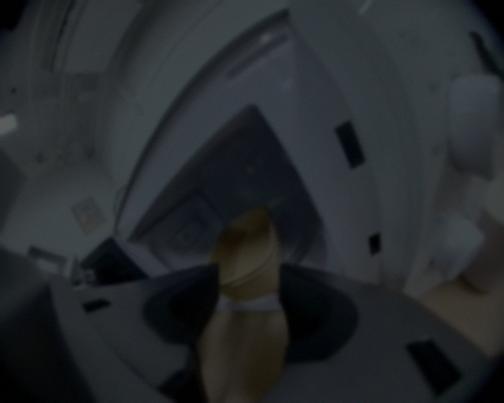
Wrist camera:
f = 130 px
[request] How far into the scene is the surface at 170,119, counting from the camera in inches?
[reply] 2.6
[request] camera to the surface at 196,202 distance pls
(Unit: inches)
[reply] 15.4
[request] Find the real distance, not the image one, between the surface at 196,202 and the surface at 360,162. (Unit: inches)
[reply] 15.9
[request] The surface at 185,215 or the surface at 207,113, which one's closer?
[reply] surface at 207,113
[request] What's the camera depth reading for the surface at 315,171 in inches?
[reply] 2.8
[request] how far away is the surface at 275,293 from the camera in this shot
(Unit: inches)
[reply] 6.1
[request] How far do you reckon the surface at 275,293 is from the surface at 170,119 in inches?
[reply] 8.3
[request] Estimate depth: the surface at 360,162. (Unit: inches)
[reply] 2.4
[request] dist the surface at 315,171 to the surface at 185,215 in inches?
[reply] 14.1
